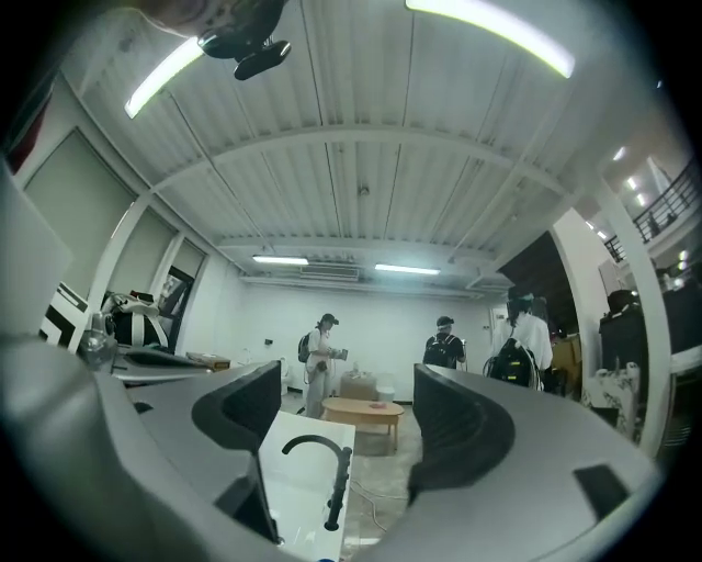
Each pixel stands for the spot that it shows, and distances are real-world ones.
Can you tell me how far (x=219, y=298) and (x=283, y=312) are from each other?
5.102ft

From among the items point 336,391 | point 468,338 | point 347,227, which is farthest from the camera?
point 468,338

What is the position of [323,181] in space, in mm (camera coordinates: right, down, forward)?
(-307, -1177, 1752)

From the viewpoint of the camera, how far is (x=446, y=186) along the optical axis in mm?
1558

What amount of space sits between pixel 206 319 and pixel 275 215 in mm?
2717

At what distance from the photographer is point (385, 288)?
141.32 inches

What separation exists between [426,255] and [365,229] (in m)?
1.076

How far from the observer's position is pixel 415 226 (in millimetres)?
2256

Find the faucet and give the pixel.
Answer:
(339, 481)

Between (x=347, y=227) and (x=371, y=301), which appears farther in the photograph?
(x=371, y=301)

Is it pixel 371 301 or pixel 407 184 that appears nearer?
pixel 407 184

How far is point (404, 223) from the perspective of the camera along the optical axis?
7.328ft

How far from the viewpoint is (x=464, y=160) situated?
1.237 meters

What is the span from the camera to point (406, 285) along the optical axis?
367.0 cm

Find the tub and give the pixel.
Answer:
(295,472)

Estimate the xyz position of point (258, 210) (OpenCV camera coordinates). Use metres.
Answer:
(-1.394, -1.099, 2.231)

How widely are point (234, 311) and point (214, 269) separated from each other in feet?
3.962

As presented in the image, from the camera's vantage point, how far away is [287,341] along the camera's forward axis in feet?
11.824

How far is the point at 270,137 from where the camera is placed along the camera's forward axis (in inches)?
44.67
